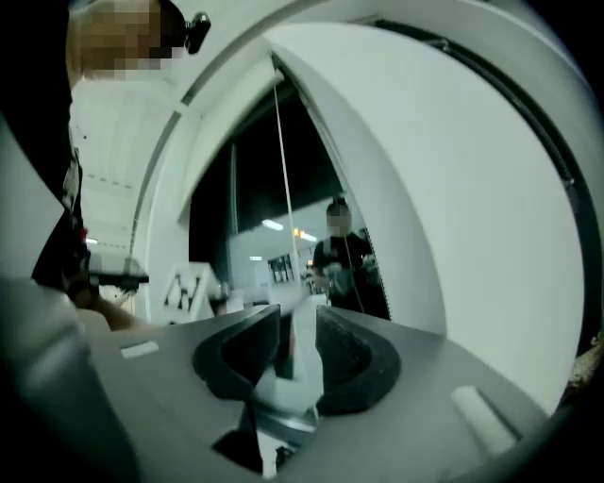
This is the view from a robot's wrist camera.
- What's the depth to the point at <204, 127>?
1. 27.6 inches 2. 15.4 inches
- 1. 27.6 inches
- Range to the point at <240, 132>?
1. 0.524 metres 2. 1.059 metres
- 2. 1.059 metres
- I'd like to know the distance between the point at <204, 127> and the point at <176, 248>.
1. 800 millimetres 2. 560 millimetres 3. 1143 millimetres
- 1. 800 millimetres
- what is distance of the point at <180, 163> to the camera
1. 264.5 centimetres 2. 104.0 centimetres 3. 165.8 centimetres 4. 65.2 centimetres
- 4. 65.2 centimetres
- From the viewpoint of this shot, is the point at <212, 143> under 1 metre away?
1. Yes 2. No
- 1. Yes
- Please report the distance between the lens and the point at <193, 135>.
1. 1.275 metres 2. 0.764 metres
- 2. 0.764 metres
